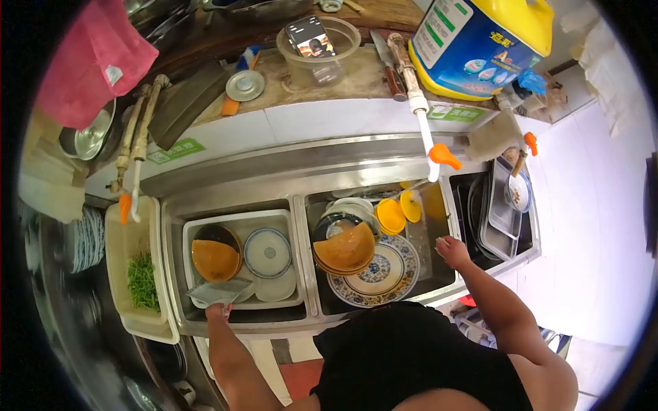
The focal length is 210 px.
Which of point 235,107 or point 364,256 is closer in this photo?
point 235,107

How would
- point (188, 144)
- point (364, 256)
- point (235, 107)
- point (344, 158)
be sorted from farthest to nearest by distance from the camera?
point (364, 256), point (344, 158), point (188, 144), point (235, 107)

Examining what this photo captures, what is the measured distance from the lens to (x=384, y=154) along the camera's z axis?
0.665 m

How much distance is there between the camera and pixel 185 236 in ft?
2.207

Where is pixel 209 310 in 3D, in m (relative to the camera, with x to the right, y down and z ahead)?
(-0.406, 0.332, 0.503)

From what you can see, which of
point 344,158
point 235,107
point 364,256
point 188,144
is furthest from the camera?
point 364,256

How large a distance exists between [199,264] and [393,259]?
770 mm

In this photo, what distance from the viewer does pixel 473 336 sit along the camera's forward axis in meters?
1.016

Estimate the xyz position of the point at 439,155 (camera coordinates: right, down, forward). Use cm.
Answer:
(17.4, -8.5, 33.2)

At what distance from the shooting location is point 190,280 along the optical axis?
2.127 ft

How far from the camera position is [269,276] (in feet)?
2.436

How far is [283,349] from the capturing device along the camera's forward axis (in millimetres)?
1148

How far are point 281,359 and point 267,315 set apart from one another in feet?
2.701

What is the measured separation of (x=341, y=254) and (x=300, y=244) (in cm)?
20.9

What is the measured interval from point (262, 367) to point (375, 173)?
1.549 m

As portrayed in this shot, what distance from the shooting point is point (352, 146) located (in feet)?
1.992

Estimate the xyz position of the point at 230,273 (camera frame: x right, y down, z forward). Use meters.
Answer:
(-0.414, 0.263, 0.687)

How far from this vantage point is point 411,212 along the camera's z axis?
2.837 ft

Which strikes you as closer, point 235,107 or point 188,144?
point 235,107

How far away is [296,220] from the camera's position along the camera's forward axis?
2.184ft

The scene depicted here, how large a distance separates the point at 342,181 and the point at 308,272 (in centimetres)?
31.7

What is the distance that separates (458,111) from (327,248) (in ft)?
2.198
